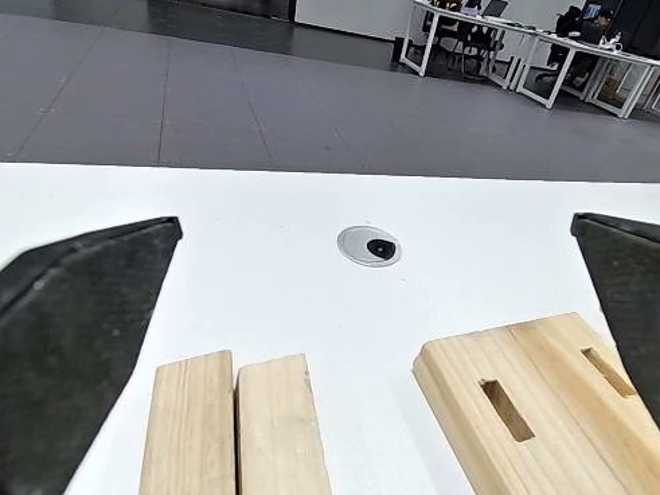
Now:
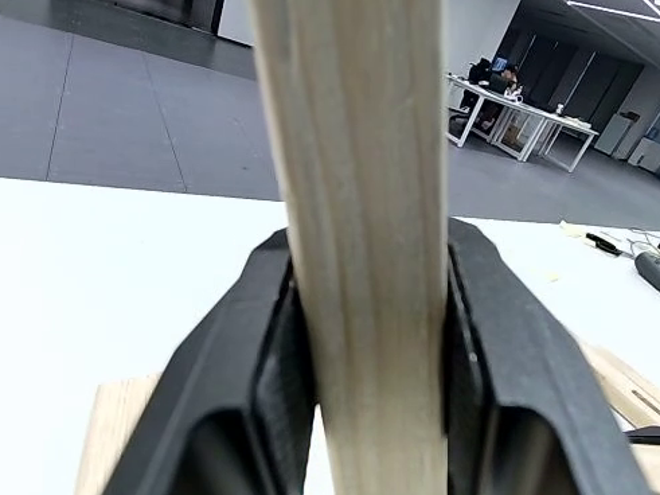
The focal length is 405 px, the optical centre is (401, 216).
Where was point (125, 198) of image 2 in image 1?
[197, 175]
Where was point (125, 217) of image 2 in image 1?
[196, 193]
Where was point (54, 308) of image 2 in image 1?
hidden
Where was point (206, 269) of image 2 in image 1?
[272, 244]
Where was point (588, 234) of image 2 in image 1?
out of view
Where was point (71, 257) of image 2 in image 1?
hidden
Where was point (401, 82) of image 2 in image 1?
moved
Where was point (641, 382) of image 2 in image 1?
out of view
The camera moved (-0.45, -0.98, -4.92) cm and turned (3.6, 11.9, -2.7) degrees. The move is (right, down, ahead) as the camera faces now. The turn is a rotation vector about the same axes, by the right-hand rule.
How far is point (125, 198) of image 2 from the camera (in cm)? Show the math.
In image 1: (197, 175)
Lens distortion: small
With the camera's turn undone = (197, 175) rotated by (-3.6, -11.9, 2.7) degrees = (81, 184)
Shift in x = 81 - 125 = -44 px
Pixels from centre = 81 - 401 = -320 px
Depth = (focal length * move right - pixels from centre * move ahead) / shift = (405 * (-0.45) - (-320) * (-4.92)) / (-44) = (-182.25 - 1574.4) / (-44) = -1756.65 / (-44) = 39.9 cm
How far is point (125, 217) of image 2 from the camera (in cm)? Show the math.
In image 1: (196, 193)
Lens distortion: small
With the camera's turn undone = (196, 193) rotated by (-3.6, -11.9, 2.7) degrees = (78, 204)
Shift in x = 78 - 125 = -47 px
Pixels from centre = 78 - 401 = -323 px
Depth = (focal length * move right - pixels from centre * move ahead) / shift = (405 * (-0.45) - (-323) * (-4.92)) / (-47) = (-182.25 - 1589.16) / (-47) = -1771.41 / (-47) = 37.7 cm
